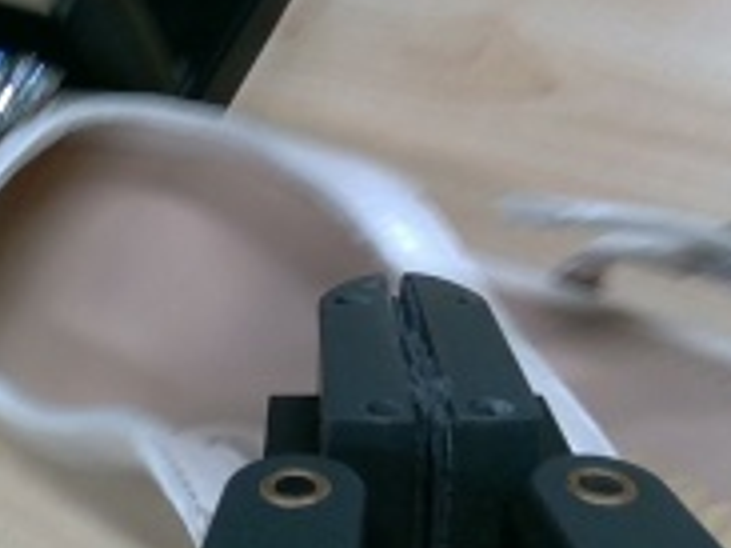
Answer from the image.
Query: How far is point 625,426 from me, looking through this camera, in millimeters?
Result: I'd estimate 168 mm.
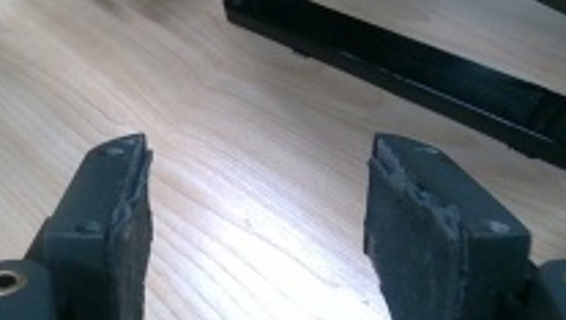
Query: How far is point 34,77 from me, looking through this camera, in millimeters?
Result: I'd estimate 376 mm.
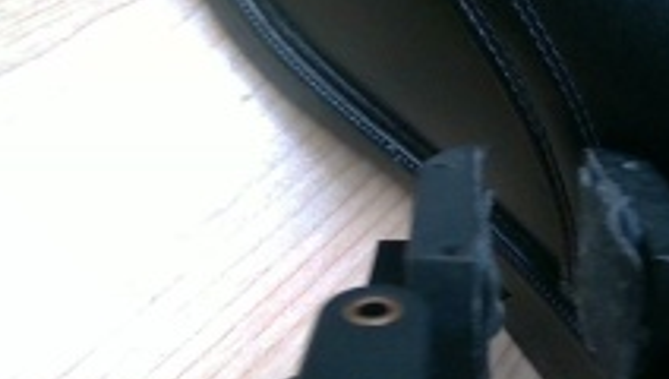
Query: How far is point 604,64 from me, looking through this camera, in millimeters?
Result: I'd estimate 90 mm.
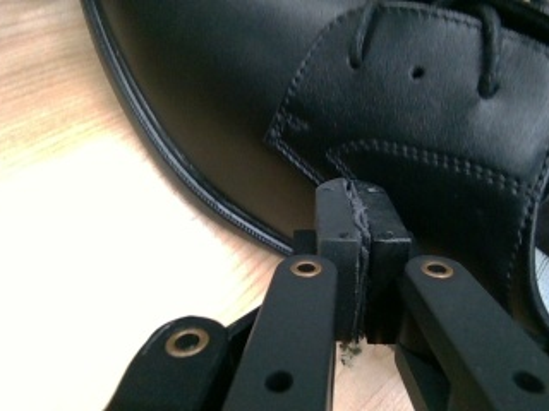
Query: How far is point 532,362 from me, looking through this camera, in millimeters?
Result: I'd estimate 47 mm.
